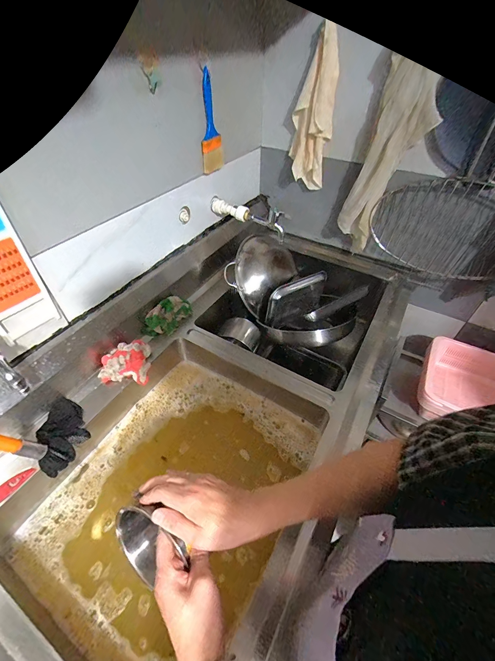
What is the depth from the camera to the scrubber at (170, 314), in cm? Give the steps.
Opposite edges: (184, 299), (148, 335)
Actual span across the view ≈ 13.3 cm
Apparent span = √((184 - 148)² + (335 - 299)²) = 51 px
Focal length ≈ 290 px
Distance = focal length × actual span / apparent span = 290 × 13.3 / 51 = 75.6 cm
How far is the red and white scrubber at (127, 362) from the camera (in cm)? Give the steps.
Opposite edges: (100, 362), (150, 362)
Actual span across the view ≈ 11.3 cm
Apparent span = 150 - 100 = 50 px
Distance = focal length × actual span / apparent span = 290 × 11.3 / 50 = 65.5 cm
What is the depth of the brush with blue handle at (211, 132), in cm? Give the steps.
Opposite edges: (204, 65), (214, 172)
Actual span across the view ≈ 26.7 cm
Apparent span = √((214 - 204)² + (172 - 65)²) = 107 px
Distance = focal length × actual span / apparent span = 290 × 26.7 / 107 = 72.4 cm
